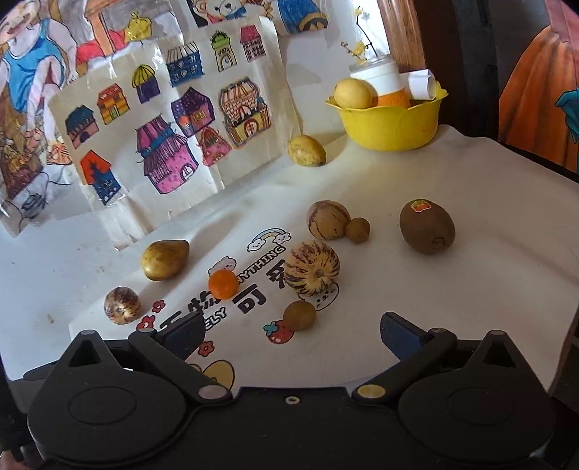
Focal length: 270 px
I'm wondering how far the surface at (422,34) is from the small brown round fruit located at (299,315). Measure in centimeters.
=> Best guess: 53.2 cm.
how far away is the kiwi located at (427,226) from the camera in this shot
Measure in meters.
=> The depth is 0.238 m.
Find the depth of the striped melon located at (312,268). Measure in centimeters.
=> Roughly 24.2 cm.
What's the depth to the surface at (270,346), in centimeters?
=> It's 24.1 cm away.
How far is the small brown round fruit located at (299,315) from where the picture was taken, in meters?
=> It's roughly 0.234 m from the lens.
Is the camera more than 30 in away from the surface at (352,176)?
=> no
